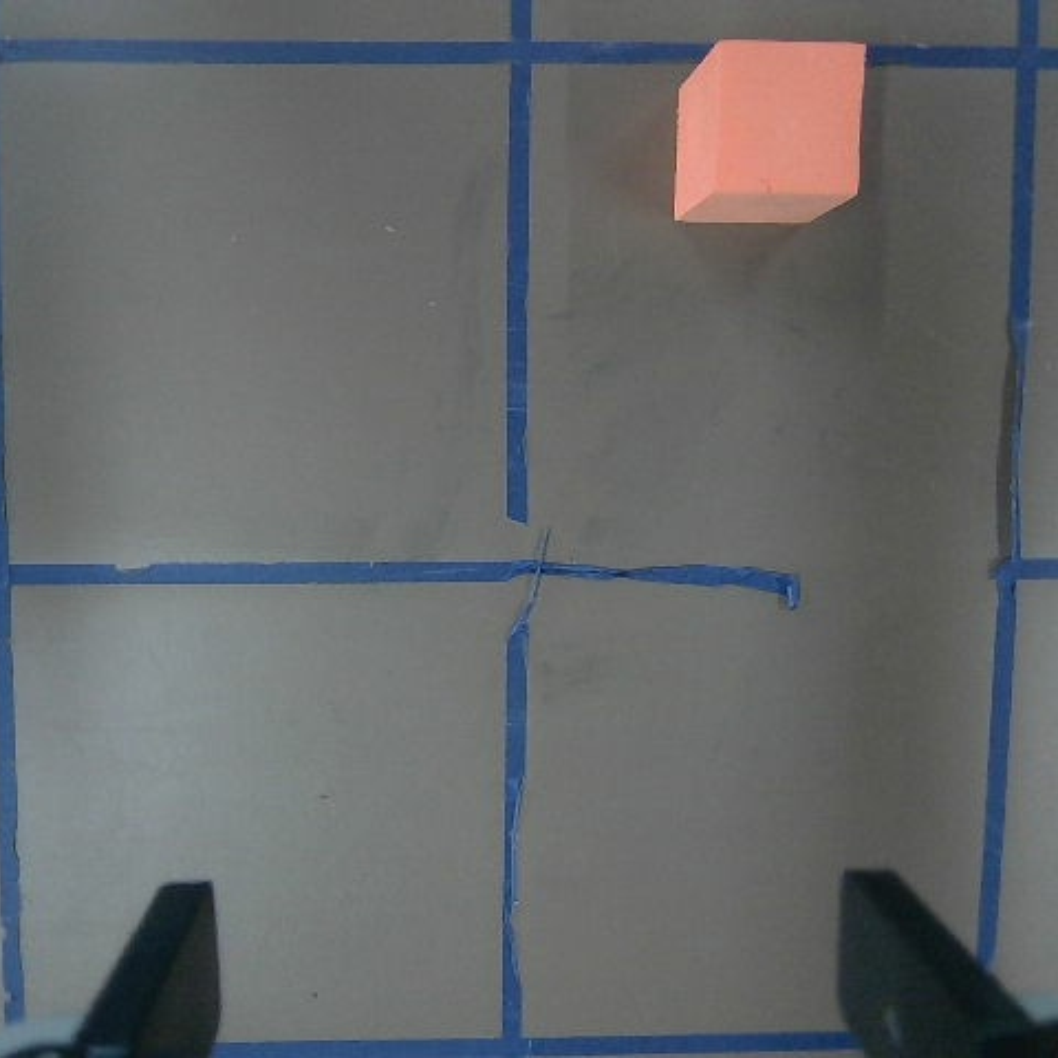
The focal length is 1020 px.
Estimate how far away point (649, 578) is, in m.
0.489
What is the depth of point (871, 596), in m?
0.492
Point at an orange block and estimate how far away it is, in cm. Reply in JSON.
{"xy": [772, 109], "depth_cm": 41.4}
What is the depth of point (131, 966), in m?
0.121
